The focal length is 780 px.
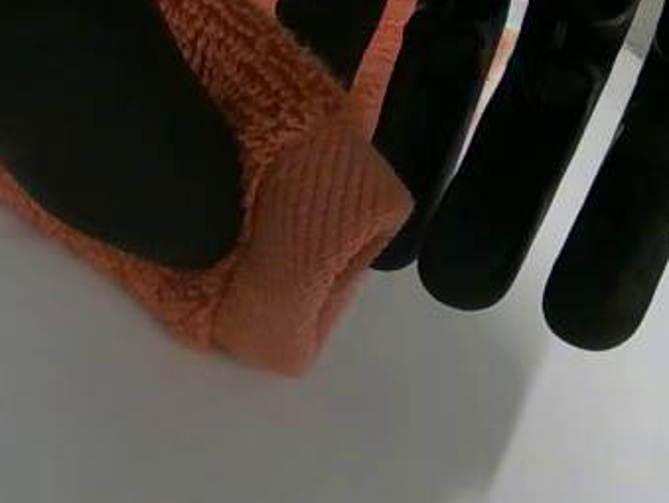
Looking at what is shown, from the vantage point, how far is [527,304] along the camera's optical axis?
182 millimetres

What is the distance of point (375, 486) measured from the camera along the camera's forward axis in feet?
0.388

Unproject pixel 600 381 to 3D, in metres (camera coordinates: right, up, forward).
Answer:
(0.061, -0.030, 0.174)

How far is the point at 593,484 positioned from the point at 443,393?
37mm

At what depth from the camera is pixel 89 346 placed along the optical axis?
108 millimetres

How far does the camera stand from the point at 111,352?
10.9 cm

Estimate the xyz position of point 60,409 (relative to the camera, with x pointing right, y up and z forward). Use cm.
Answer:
(-3.5, -2.0, 9.9)

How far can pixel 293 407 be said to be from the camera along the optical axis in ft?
0.395

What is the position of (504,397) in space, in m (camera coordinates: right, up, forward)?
(0.034, -0.029, 0.152)

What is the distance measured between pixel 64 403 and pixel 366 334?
5.9cm

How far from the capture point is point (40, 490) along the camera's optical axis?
0.296 ft

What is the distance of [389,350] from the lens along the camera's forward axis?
0.144 metres

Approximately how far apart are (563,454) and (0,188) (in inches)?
4.37

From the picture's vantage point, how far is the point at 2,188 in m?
0.114

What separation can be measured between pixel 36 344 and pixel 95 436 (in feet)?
0.049

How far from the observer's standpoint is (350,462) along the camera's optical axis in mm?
119
